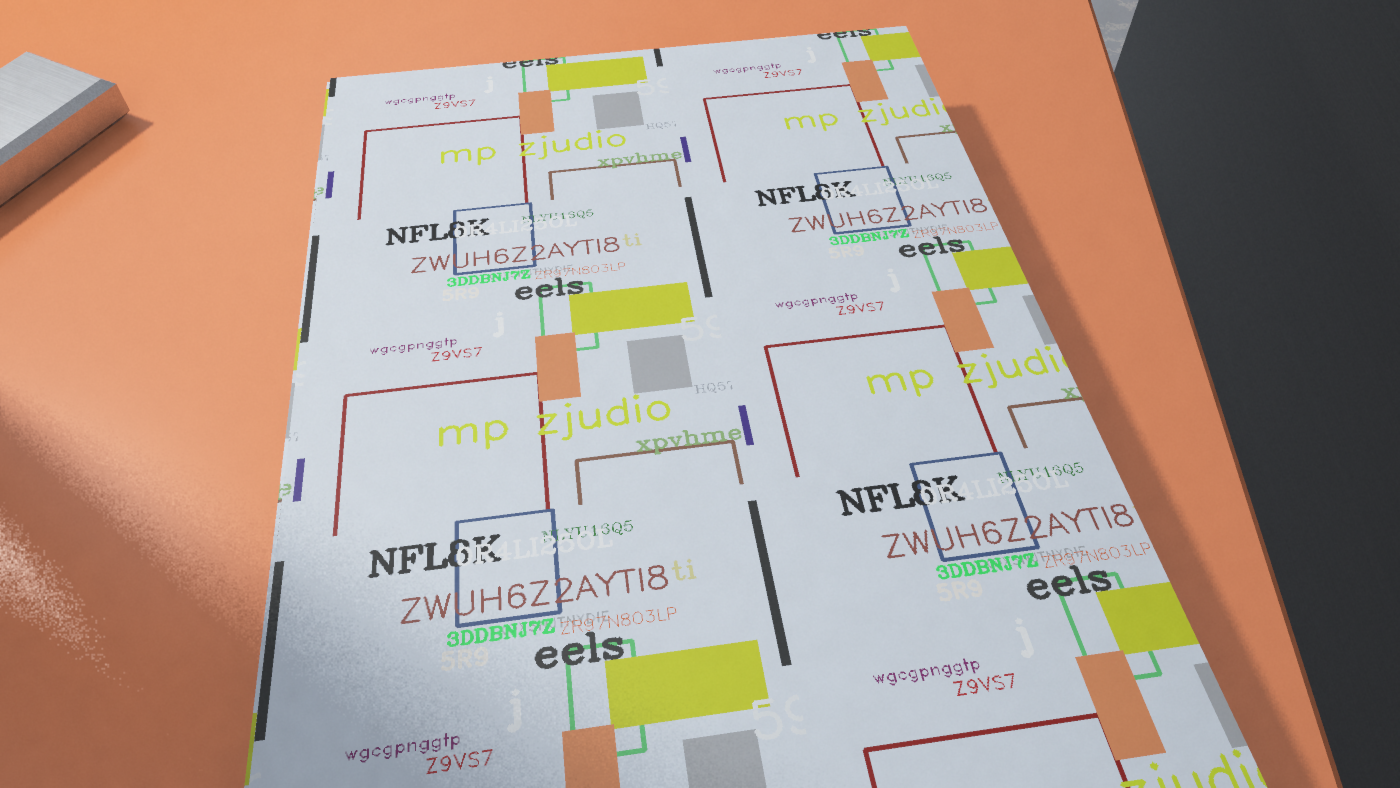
what is distance between point (247, 683) and point (252, 665)
In millimeters, please. Answer in JSON.
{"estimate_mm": 3}
Less than 100 mm from the camera: is that where point (21, 387) is? Answer in JSON.
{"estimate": false}
quick q: point (981, 737) farther from cam than point (881, 62)? Answer in JSON.
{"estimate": false}
I'd like the distance from the camera to point (252, 665). In millimeters, please. Answer in JSON.
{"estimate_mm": 180}
Please report the distance between the lens and point (255, 361). In millimeters, please. Answer in JSON.
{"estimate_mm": 223}
distance camera point (247, 683)
In millimeters, please. Answer in JSON.
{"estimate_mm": 178}
